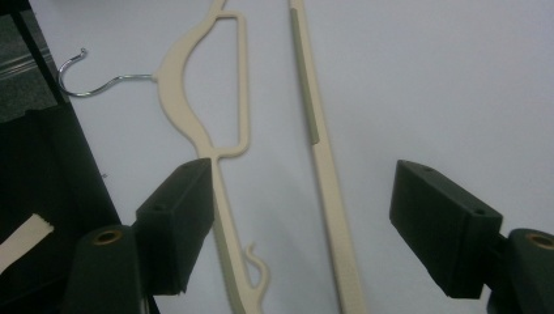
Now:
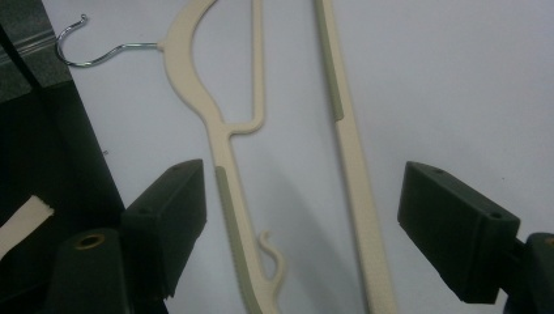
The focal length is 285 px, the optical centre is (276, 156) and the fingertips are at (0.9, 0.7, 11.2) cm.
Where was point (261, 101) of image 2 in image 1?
[246, 127]
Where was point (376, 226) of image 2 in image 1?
[348, 238]
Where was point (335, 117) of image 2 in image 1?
[311, 140]
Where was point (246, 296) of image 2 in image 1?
[233, 303]
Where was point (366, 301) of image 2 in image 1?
[340, 304]
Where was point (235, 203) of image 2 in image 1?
[224, 220]
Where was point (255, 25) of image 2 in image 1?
[240, 58]
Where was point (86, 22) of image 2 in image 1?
[86, 55]
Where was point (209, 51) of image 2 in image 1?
[199, 82]
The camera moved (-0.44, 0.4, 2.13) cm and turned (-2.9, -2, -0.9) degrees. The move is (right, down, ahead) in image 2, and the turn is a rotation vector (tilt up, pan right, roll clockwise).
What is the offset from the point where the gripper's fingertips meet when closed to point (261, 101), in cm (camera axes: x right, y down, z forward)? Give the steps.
Match in image 1: (246, 127)
Lens distortion: small
Corrected for the turn = (246, 127) rotated by (2.9, 2, 0.9) degrees = (256, 112)
Shift in y = 112 - 101 = 11 px
Pixels from centre = 112 - 156 = -44 px
Depth = (focal length · move down - pixels from centre · move ahead) / shift = (285 · 0.4 - (-44) · 2.13) / 11 = (114 - (-93.72)) / 11 = 207.72 / 11 = 18.9 cm
Right of the camera = (x - centre x) · depth / focal length = (261 - 276) · 18.9 / 285 = -1.0 cm
Down from the camera = (y - centre y) · depth / focal length = (101 - 156) · 18.9 / 285 = -3.6 cm
Offset = (right, down, depth) - fingertips = (-1.0, -3.6, 18.9) - (0.9, 0.7, 11.2) = (-1.9, -4.3, 7.7) cm
Is that point where the fingertips would close? no
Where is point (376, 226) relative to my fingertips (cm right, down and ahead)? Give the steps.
Match in image 1: (348, 238)
Lens distortion: small
Corrected for the turn = (348, 238) rotated by (2.9, 2, 0.9) degrees = (356, 224)
Shift in x = 356 - 376 = -20 px
Pixels from centre = 356 - 276 = 80 px
Depth = (focal length · move right - pixels from centre · move ahead) / shift = (285 · (-0.44) - 80 · 2.13) / (-20) = (-125.4 - 170.4) / (-20) = -295.8 / (-20) = 14.8 cm
Right of the camera = (x - centre x) · depth / focal length = (376 - 276) · 14.8 / 285 = 5.2 cm
Down from the camera = (y - centre y) · depth / focal length = (226 - 156) · 14.8 / 285 = 3.6 cm
Offset = (right, down, depth) - fingertips = (5.2, 3.6, 14.8) - (0.9, 0.7, 11.2) = (4.3, 2.9, 3.6) cm
Is that point where the fingertips would close? no
